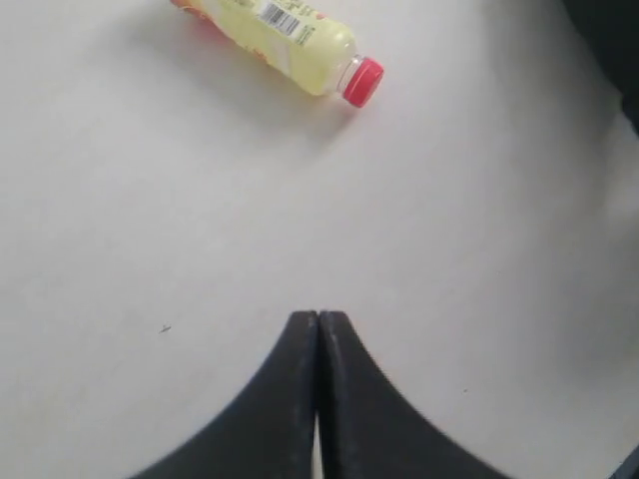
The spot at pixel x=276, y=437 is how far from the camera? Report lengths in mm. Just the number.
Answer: 67
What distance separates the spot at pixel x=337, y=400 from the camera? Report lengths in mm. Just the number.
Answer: 81
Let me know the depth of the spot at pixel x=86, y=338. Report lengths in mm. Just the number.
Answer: 396
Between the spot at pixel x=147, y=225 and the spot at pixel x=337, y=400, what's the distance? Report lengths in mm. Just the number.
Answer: 369
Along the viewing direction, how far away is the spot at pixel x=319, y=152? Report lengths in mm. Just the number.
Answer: 439
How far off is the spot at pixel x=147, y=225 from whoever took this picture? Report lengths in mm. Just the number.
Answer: 418
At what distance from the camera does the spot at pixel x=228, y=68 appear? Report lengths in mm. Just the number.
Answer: 455
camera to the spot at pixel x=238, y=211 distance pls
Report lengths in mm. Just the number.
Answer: 424
